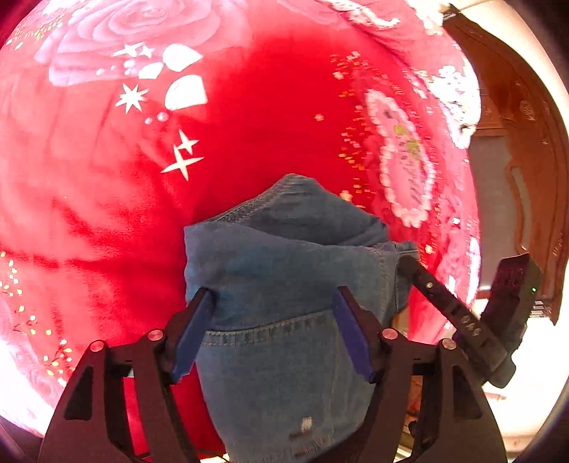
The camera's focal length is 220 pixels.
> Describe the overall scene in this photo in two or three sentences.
A black gripper reaches in from the bottom of the view, with its jaws around a crumpled piece of blue denim-like fabric. The fabric lies on a bright red cover decorated with pale flowers and star shapes. Brown carved-looking wood is visible at the right, beyond the edge of the cover.
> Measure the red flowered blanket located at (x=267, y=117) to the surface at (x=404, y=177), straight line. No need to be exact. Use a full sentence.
The distance of the red flowered blanket located at (x=267, y=117) from the surface at (x=404, y=177) is about 23 centimetres.
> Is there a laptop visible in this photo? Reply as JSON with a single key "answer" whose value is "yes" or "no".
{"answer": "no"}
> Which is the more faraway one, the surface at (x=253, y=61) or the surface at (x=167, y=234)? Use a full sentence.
Measured from the camera, the farther of the surface at (x=253, y=61) and the surface at (x=167, y=234) is the surface at (x=253, y=61).
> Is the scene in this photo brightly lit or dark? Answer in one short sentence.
The scene is brightly lit.
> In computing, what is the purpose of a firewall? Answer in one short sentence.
A firewall monitors network traffic and blocks connections that its rules do not allow.
